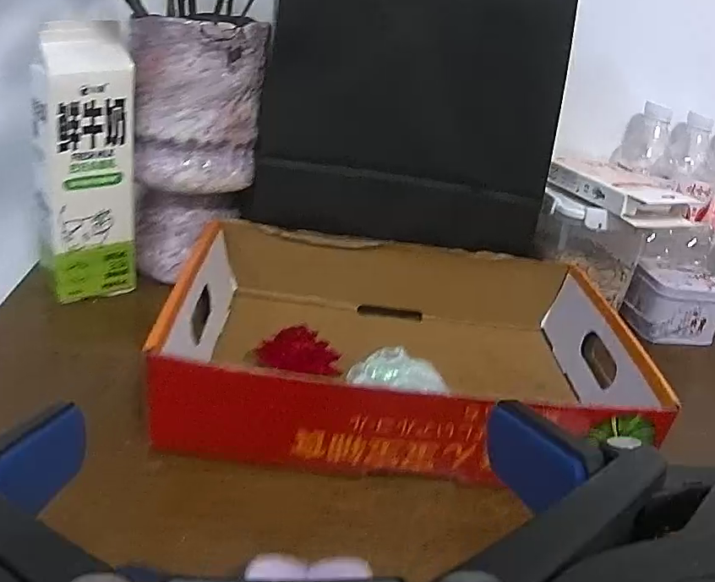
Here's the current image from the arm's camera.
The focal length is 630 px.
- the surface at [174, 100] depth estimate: 47.3 centimeters
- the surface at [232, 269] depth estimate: 54.7 centimeters
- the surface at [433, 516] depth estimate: 35.0 centimeters
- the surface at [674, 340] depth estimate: 59.8 centimeters
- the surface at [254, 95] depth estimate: 50.6 centimeters
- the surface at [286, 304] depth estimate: 55.4 centimeters
